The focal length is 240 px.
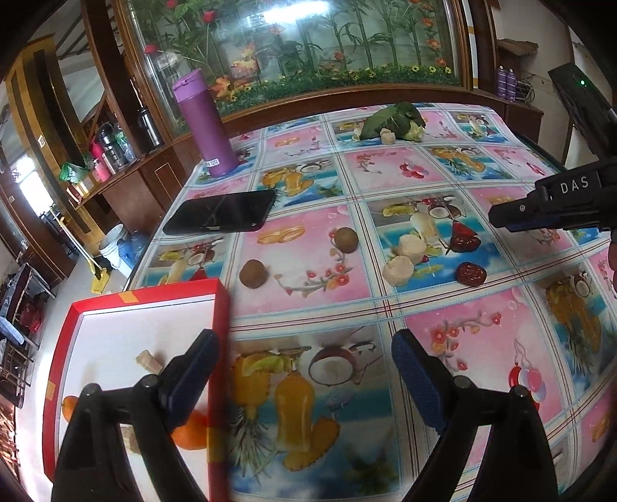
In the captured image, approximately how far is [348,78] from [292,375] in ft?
4.396

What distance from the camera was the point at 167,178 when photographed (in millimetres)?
1205

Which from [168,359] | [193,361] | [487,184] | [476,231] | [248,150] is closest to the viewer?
[193,361]

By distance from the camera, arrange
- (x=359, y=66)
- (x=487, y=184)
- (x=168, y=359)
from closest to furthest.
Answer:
(x=168, y=359), (x=487, y=184), (x=359, y=66)

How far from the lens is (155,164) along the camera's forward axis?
1104mm

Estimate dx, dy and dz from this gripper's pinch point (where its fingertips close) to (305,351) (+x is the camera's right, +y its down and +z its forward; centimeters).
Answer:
(0.0, 2.9, 3.9)

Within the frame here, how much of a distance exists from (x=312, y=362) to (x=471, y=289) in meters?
0.146

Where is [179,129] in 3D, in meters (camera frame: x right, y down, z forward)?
(-0.746, -0.809, 1.095)

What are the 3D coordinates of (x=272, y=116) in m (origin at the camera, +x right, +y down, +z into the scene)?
(-0.171, -0.777, 1.044)

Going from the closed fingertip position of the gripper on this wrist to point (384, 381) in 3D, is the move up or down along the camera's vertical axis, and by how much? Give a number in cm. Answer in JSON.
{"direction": "down", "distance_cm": 4.4}

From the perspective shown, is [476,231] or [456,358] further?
[476,231]

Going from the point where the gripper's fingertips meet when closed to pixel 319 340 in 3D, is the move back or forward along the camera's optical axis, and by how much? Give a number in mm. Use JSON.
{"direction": "forward", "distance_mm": 43}

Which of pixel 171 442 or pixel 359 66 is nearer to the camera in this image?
pixel 171 442

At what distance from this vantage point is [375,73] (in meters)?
0.913

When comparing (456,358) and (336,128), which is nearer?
(456,358)

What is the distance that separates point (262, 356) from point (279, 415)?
0.050 m

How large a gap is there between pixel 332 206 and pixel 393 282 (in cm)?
12.8

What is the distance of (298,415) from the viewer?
5.47 inches

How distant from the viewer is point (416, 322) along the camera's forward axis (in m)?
0.163

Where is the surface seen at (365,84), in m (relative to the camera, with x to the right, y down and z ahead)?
(0.319, -0.955, 0.947)

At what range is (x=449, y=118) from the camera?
1.278 ft

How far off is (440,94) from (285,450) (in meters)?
1.505

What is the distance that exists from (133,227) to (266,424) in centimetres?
175.2

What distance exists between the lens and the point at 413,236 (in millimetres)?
200

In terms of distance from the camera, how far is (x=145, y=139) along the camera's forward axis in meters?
1.103

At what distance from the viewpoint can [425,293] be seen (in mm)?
177

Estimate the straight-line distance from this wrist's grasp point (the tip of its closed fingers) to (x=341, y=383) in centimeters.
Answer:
5.5
